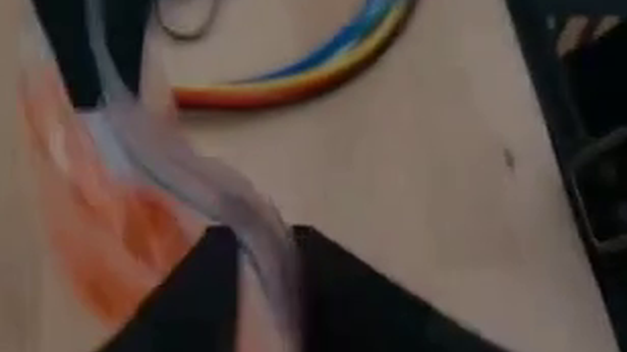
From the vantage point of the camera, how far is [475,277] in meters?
0.313

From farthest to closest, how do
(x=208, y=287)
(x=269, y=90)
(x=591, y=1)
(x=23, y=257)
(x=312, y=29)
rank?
(x=591, y=1) > (x=312, y=29) > (x=269, y=90) > (x=23, y=257) > (x=208, y=287)

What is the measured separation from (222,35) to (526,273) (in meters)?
0.185

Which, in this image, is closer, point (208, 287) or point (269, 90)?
point (208, 287)

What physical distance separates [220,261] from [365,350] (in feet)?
0.090

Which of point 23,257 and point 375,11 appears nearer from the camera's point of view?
point 23,257

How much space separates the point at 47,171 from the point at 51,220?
24 millimetres

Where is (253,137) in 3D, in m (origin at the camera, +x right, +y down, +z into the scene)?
(-0.030, -0.019, 0.319)

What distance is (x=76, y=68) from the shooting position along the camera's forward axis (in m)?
0.098

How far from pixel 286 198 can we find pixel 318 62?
2.86 inches

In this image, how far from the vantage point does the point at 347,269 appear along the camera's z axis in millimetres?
90

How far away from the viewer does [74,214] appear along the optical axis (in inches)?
11.13

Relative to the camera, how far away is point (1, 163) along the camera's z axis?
0.938ft

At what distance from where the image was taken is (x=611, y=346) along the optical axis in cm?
31.4

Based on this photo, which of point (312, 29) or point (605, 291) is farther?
point (312, 29)

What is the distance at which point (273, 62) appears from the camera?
337 mm

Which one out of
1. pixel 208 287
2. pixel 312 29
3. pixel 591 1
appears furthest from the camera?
pixel 591 1

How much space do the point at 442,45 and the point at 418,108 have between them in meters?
0.043

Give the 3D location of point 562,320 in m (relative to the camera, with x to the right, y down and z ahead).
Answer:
(0.108, 0.063, 0.314)

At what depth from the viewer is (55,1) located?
93mm

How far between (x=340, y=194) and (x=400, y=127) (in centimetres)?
4.9

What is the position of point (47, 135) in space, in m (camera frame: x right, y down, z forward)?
(-0.125, -0.019, 0.295)

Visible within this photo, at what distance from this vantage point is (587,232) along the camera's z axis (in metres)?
0.326
